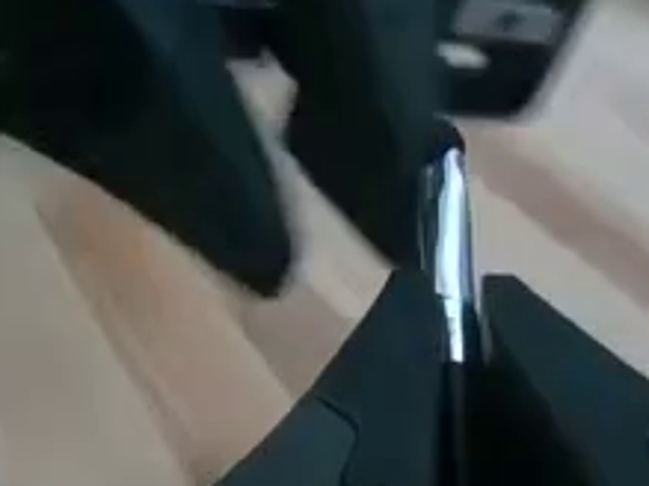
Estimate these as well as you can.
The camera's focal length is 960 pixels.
the spot at pixel [422, 128] vs the spot at pixel [638, 57] farther ... The spot at pixel [638, 57].
depth to the spot at pixel [268, 309] ... 14.3 inches.
camera proximity the spot at pixel [478, 211] vs the spot at pixel [481, 481] ... The spot at pixel [481, 481].
extra camera distance the spot at pixel [478, 182] compared to the spot at pixel [454, 274] ... 12.7 inches.
